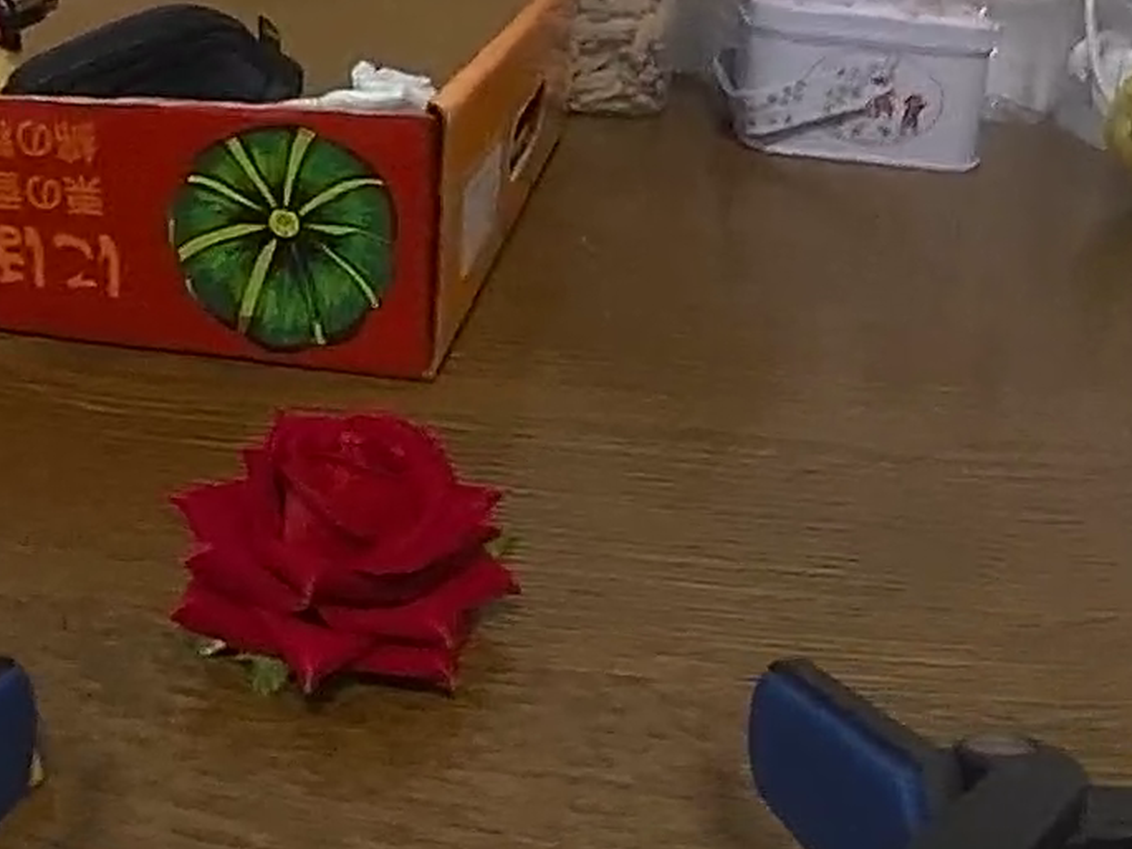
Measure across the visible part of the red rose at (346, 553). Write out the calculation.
Physical span ≈ 5.1 cm
Edges: (192, 553), (489, 553)
Apparent span = 489 - 192 = 297 px
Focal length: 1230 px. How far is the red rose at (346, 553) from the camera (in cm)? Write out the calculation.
Depth = focal length × physical span / apparent span = 1230 × 5.1 / 297 = 21.1 cm
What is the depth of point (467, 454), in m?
0.283
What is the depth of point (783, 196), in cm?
43.2
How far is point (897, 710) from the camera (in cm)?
20.2
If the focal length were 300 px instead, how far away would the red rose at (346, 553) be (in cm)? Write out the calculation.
Depth = focal length × physical span / apparent span = 300 × 5.1 / 297 = 5.2 cm
